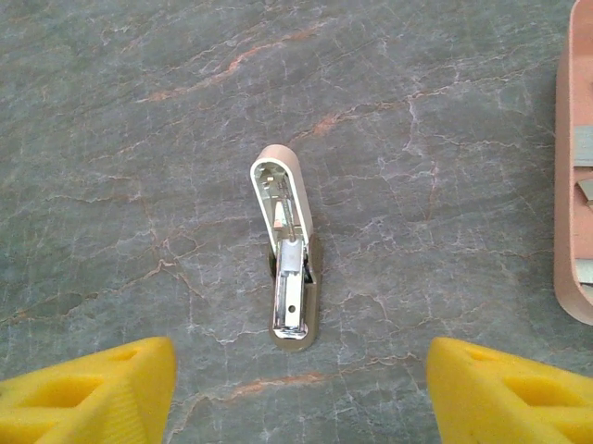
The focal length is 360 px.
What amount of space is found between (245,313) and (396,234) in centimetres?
10.4

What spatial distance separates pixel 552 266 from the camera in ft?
0.61

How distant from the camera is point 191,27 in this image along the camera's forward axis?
0.35m

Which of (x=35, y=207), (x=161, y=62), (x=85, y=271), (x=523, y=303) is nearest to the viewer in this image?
(x=523, y=303)

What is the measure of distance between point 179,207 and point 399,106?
17.5 cm

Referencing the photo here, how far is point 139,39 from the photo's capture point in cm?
36.9

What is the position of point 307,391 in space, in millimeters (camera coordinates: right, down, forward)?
(4, 94, 196)

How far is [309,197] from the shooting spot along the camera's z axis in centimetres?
24.2

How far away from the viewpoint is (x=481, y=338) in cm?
18.3

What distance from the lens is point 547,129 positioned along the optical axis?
0.21m

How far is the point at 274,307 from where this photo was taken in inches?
7.95

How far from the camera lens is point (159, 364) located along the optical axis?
0.09 metres

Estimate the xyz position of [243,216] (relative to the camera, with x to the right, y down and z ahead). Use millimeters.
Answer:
(-39, -1, 251)

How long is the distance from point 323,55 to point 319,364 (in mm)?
229

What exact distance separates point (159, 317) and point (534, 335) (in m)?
0.22

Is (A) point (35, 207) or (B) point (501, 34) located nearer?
(B) point (501, 34)

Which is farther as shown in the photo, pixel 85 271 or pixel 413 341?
pixel 85 271

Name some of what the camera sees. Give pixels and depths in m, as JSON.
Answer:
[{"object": "pale pink stapler", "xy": [289, 268], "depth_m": 0.203}]
